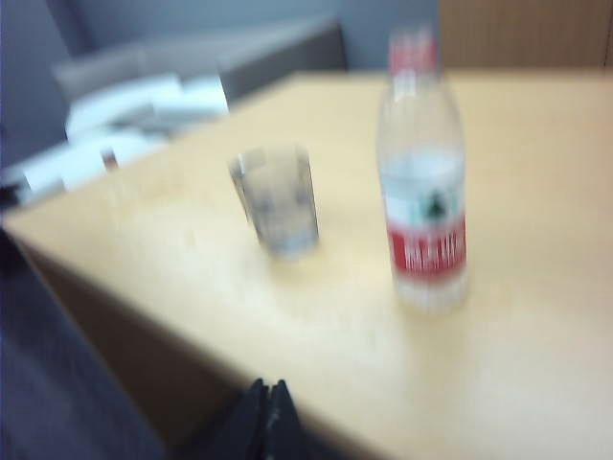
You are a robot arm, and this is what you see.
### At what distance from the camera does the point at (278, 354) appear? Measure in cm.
The estimated depth of the point at (278, 354) from the camera is 36.7 centimeters.

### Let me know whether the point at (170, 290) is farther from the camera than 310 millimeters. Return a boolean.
true

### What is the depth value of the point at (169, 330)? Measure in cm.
Relative to the camera, the point at (169, 330) sits at a depth of 42.8 centimeters.

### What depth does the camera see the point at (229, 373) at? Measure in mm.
The depth of the point at (229, 373) is 368 millimeters.

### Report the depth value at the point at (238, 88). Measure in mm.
The range from the camera to the point at (238, 88) is 2056 millimeters.

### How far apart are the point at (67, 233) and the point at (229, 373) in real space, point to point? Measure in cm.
The point at (67, 233) and the point at (229, 373) sit about 43.2 centimeters from each other.

